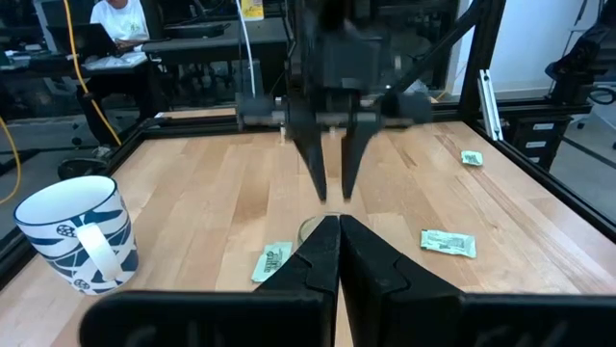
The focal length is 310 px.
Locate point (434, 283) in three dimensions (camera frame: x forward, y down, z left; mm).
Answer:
(62, 21, -25)

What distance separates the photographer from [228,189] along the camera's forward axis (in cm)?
50.2

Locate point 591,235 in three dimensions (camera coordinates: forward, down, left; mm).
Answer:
(382, 73, -347)

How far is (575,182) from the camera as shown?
1.904 meters

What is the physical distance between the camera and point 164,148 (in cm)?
64.6

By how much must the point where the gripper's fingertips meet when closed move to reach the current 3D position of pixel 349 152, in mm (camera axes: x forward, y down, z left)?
(186, -42, -27)

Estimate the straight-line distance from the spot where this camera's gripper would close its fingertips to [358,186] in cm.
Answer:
39.2

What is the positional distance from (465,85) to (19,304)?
0.807 metres

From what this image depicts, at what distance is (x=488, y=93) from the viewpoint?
638mm

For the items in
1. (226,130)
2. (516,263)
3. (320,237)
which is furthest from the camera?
(226,130)

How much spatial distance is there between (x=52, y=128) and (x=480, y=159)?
3.825 metres

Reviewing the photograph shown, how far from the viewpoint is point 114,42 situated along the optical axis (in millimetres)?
1953

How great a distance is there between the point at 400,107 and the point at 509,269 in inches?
8.69

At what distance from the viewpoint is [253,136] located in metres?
0.681

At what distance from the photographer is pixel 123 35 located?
7.391ft

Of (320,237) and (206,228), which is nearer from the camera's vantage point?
(320,237)

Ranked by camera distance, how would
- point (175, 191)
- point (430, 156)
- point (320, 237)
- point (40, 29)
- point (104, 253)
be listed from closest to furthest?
1. point (320, 237)
2. point (104, 253)
3. point (175, 191)
4. point (430, 156)
5. point (40, 29)

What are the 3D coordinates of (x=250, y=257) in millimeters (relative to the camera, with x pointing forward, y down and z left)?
(373, 97, 72)

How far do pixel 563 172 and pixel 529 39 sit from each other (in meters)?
1.665

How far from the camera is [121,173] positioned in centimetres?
56.4

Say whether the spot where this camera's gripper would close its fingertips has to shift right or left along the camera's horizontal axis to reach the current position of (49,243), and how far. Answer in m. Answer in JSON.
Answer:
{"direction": "left", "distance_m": 0.248}

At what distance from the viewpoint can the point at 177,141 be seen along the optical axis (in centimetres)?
67.2

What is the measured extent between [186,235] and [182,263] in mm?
51

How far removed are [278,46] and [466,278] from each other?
862 mm

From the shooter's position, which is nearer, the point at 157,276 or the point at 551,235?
the point at 157,276

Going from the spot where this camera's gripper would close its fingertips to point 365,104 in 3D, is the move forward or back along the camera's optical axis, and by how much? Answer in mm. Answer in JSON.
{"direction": "forward", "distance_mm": 190}

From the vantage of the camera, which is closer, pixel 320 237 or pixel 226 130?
pixel 320 237
